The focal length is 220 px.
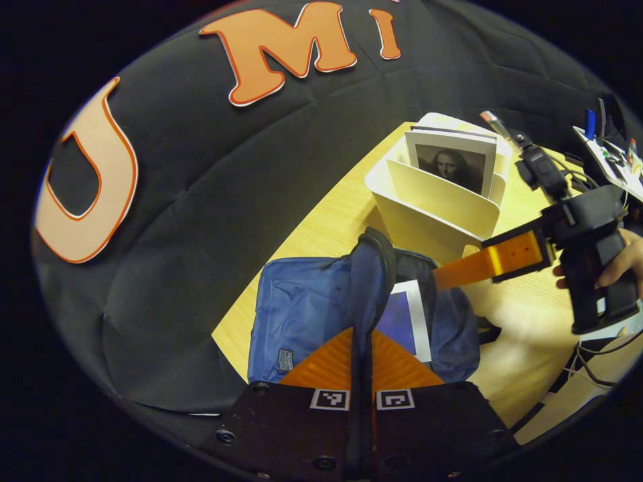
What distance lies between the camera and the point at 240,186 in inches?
15.97

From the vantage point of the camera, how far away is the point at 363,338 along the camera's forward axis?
4.70 inches

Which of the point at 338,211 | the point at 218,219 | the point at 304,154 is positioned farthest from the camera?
the point at 338,211

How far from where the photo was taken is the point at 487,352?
9.57 inches

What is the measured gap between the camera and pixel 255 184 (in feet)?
1.414

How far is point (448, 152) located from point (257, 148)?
0.358 metres

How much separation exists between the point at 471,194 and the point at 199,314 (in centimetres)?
66.2

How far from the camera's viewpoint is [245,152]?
372 mm

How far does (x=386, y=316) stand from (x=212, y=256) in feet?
1.246

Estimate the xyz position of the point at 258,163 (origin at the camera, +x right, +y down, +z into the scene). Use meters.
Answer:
(-0.136, -0.182, 0.406)

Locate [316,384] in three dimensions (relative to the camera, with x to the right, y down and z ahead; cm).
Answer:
(-0.5, 7.3, 7.6)

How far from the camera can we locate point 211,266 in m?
0.438

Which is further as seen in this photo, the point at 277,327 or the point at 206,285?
the point at 206,285

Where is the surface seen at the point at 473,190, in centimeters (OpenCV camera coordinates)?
(26.9, -10.7, 30.4)

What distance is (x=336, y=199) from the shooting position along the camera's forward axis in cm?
60.9

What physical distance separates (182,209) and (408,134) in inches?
17.04

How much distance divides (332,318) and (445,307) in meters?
0.187

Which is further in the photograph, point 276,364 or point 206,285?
point 206,285

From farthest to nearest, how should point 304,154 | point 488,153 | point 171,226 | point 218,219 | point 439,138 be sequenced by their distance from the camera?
1. point 304,154
2. point 218,219
3. point 171,226
4. point 439,138
5. point 488,153

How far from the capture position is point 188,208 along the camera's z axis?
1.125 ft

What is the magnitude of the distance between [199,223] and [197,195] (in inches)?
2.48

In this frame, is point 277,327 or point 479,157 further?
point 277,327

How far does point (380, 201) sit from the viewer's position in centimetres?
34.2
